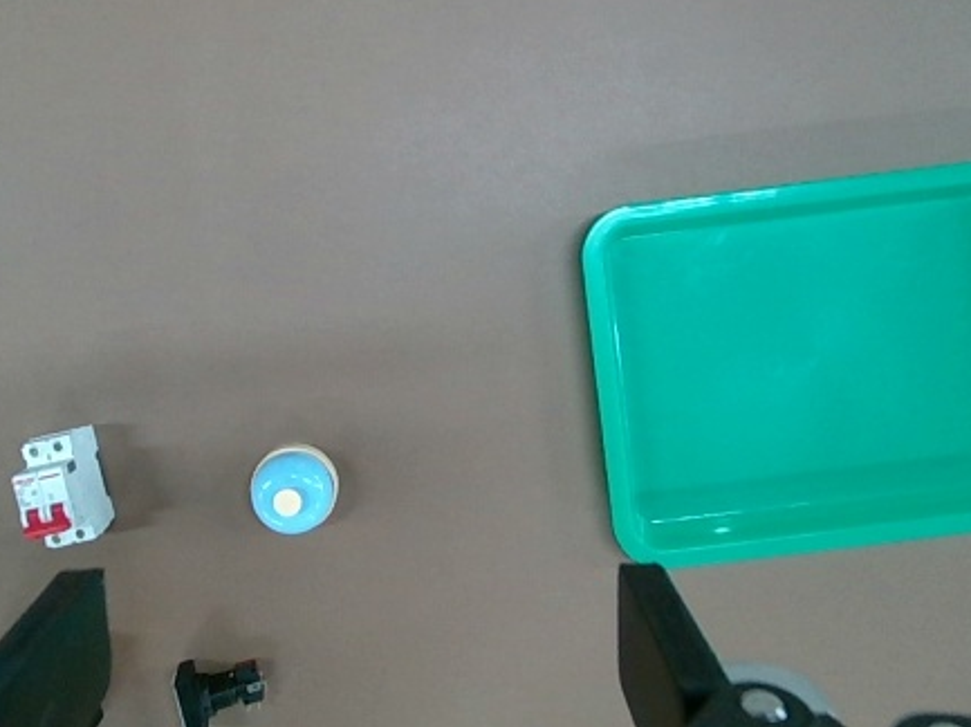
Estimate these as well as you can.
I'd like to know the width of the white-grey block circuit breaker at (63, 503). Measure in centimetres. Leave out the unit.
5.9
